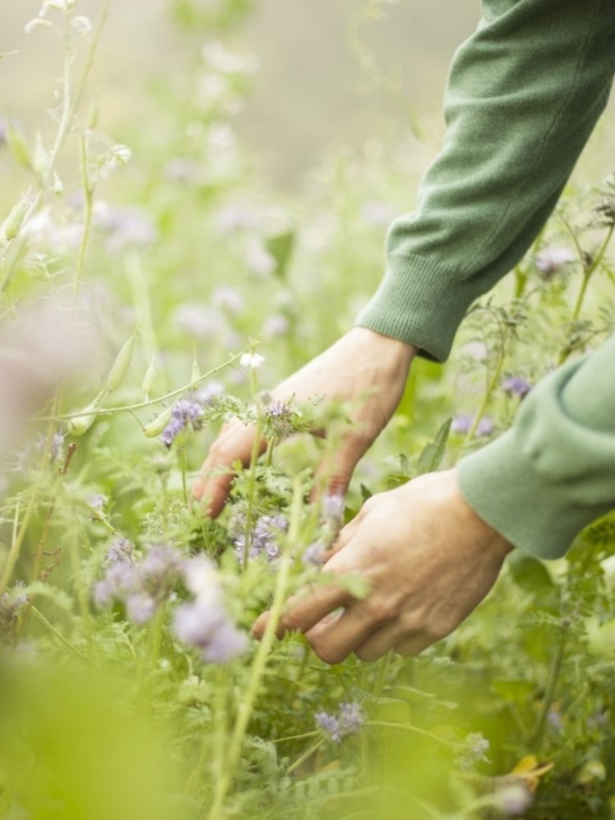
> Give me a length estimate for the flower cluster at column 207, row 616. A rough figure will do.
5 centimetres
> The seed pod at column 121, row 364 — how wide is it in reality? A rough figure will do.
1 centimetre
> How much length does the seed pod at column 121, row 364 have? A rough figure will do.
4 centimetres
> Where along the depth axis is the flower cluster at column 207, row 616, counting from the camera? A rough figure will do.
73 centimetres
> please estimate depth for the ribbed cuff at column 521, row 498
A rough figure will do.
92 centimetres
